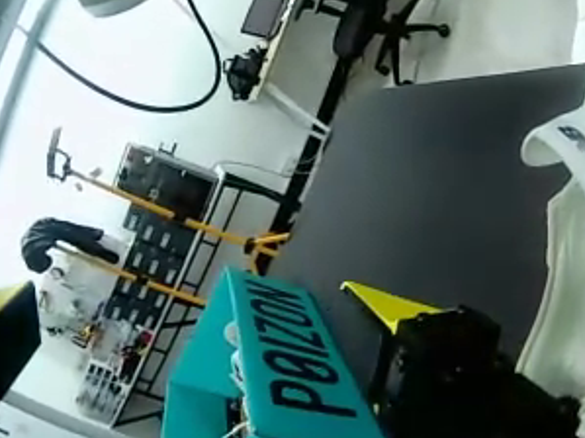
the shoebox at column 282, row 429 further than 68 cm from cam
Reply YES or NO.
NO
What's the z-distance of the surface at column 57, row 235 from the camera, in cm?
approx. 235.7 cm
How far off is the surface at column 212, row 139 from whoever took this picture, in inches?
approx. 122.8 in
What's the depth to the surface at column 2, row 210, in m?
approx. 2.918 m
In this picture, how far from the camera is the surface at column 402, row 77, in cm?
approx. 234.7 cm
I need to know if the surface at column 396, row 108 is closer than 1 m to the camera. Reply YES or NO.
YES
